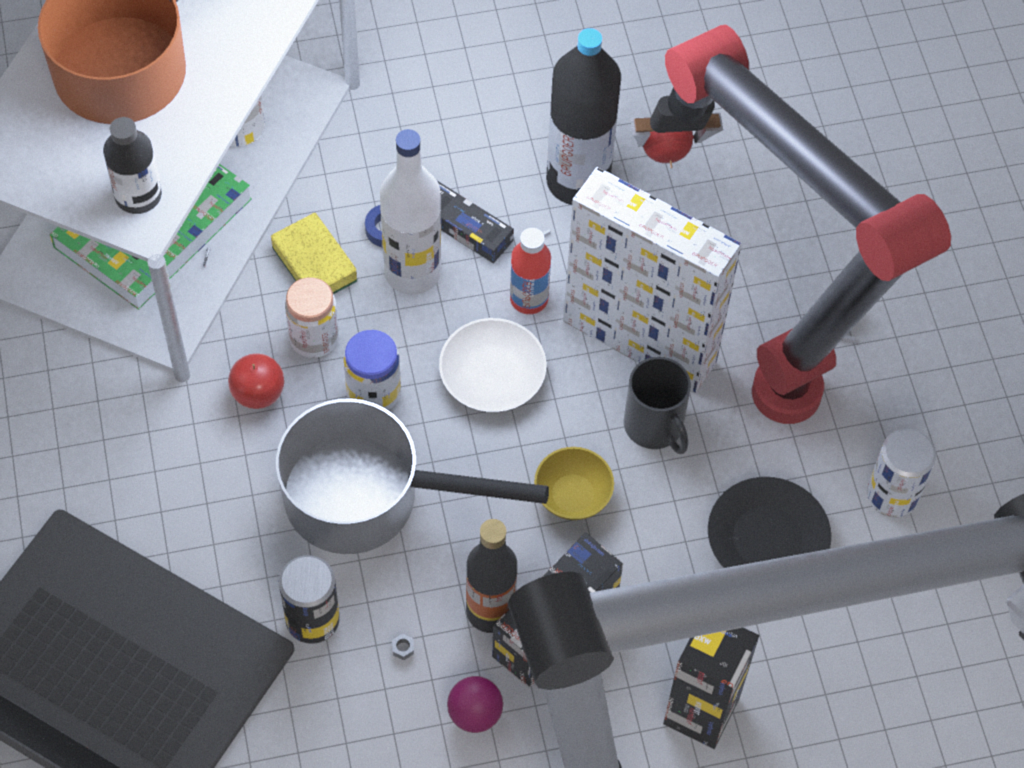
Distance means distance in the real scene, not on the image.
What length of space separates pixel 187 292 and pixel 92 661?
20.66 inches

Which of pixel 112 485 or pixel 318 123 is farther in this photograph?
pixel 318 123

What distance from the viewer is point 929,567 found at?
2083 millimetres

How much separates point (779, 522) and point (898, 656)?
222mm

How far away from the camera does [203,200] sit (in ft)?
9.546

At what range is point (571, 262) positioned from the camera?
2747mm

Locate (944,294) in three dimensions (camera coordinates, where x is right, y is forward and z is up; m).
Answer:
(0.575, 2.914, 0.119)

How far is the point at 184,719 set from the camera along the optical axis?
2.593 metres

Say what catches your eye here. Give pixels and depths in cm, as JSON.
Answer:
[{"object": "box", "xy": [709, 683], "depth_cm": 244.5}, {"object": "bottle", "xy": [530, 273], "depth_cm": 279.6}]

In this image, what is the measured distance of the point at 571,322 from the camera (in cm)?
286.9

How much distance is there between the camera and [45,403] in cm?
280.7

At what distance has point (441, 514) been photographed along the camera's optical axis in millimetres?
2743

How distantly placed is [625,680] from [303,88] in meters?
0.966

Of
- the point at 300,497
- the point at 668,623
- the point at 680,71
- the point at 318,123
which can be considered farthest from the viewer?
the point at 318,123

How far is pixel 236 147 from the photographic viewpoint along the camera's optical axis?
9.818 ft

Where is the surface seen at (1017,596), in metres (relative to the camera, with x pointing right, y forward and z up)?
(0.531, 2.301, -0.223)

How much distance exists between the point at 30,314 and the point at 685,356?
2.814ft

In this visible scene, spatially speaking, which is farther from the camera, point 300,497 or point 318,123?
point 318,123
